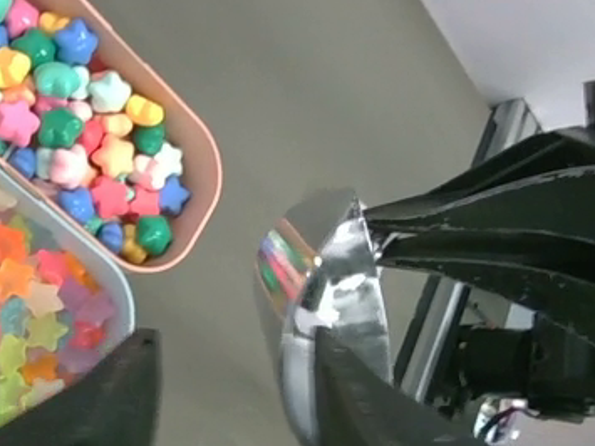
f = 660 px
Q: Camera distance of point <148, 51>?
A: Approximately 412 mm
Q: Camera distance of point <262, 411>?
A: Approximately 447 mm
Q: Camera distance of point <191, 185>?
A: Approximately 400 mm
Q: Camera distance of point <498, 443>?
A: Approximately 658 mm
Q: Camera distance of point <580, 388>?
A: Approximately 501 mm
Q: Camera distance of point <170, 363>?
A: Approximately 397 mm
